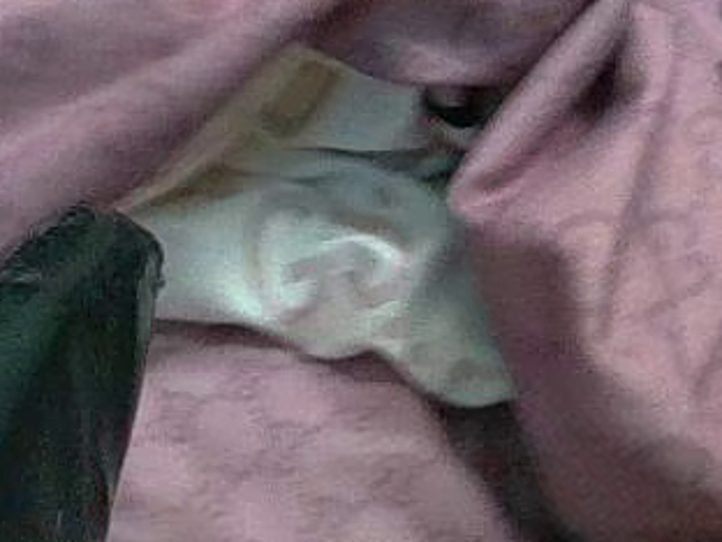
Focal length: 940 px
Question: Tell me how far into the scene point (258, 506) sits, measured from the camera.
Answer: 18.7 cm

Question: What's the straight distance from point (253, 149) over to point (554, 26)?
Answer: 6.7 cm

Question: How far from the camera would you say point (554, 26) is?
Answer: 15.9 cm

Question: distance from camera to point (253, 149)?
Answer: 19.4 cm

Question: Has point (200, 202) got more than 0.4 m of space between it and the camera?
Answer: no

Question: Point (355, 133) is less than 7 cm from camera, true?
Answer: no

